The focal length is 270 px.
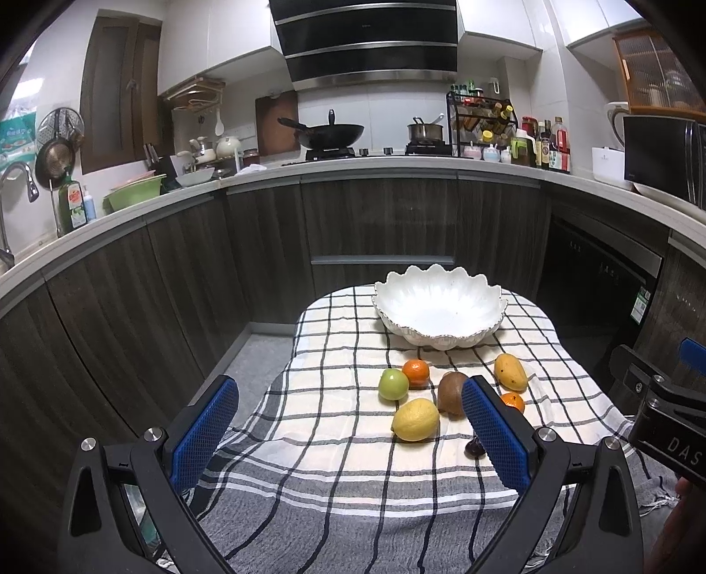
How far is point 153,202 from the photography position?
0.655m

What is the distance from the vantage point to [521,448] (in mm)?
60

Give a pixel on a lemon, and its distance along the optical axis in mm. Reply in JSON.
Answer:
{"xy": [415, 420], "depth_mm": 306}

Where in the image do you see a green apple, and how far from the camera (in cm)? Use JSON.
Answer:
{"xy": [393, 384], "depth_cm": 37.8}

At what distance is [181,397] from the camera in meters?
0.825

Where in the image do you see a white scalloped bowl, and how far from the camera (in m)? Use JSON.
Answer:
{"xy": [441, 309], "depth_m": 0.602}

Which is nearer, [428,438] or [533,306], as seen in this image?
[428,438]

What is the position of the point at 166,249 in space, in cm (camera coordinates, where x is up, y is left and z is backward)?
(17.2, 62.5, -75.8)

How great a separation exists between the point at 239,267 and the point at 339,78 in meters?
1.118

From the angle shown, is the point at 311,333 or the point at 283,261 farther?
the point at 283,261

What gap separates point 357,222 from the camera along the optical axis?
1015 millimetres

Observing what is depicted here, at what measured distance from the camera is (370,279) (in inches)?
44.36

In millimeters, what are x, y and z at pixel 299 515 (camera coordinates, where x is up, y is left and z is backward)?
(-233, 55, -223)

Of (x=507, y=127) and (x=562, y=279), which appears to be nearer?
(x=562, y=279)

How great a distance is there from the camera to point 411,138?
1.042 metres

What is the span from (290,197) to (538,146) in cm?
115.3

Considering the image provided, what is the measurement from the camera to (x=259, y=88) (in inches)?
46.95

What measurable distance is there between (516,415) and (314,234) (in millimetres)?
1056

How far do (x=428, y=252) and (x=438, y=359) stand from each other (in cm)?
65.0

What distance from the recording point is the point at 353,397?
408 millimetres
